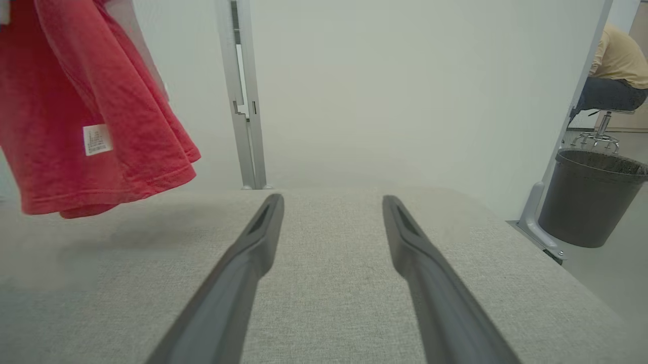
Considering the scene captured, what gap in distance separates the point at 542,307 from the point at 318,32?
691 mm

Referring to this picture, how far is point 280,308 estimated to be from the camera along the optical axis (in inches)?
9.58

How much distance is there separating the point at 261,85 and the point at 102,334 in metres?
0.618

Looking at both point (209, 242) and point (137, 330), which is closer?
point (137, 330)

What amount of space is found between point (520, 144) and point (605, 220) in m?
0.465

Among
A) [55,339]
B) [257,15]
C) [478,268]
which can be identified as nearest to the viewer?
[55,339]

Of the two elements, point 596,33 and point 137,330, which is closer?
point 137,330

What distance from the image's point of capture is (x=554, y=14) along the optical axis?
0.657 metres

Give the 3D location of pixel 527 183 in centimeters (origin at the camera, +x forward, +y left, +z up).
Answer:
(87.4, -72.4, -1.0)

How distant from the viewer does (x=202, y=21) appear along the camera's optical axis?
2.013 feet

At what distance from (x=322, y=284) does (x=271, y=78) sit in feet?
1.908

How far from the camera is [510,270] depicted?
0.299 meters

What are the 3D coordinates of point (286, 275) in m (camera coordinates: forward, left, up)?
(0.279, 0.041, -0.106)

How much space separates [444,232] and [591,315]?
171 mm

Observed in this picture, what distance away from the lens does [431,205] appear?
0.443 meters

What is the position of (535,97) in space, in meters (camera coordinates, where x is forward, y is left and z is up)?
(0.749, -0.653, 0.259)

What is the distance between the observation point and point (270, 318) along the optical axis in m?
0.234

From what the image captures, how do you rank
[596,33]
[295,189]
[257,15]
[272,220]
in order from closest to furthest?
[272,220] → [295,189] → [257,15] → [596,33]

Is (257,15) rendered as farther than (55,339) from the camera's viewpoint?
Yes

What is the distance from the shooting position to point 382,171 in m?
0.814

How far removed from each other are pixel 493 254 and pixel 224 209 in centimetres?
40.0

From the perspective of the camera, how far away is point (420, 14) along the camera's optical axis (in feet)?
2.098

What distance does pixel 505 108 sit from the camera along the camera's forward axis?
0.758 metres
